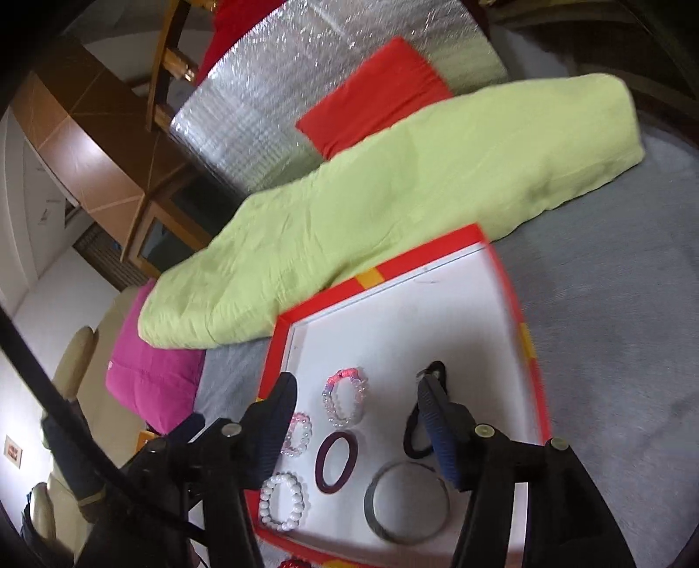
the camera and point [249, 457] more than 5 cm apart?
Yes
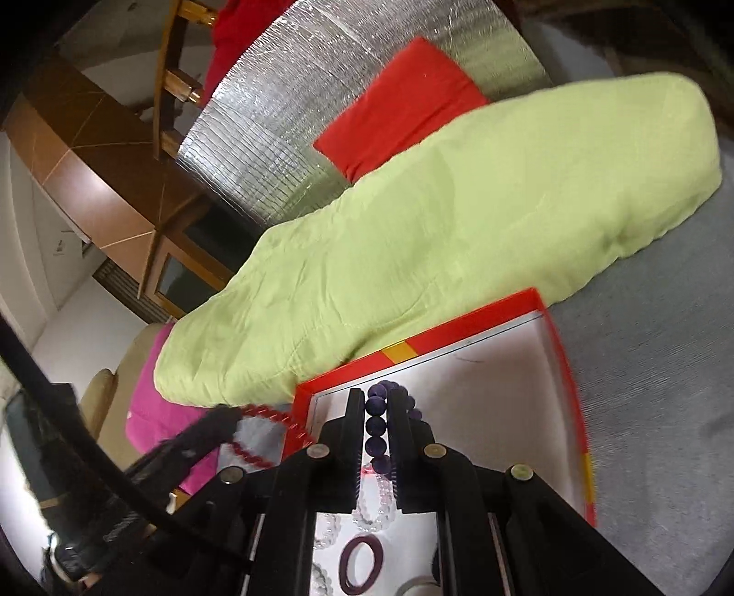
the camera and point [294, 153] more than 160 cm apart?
No
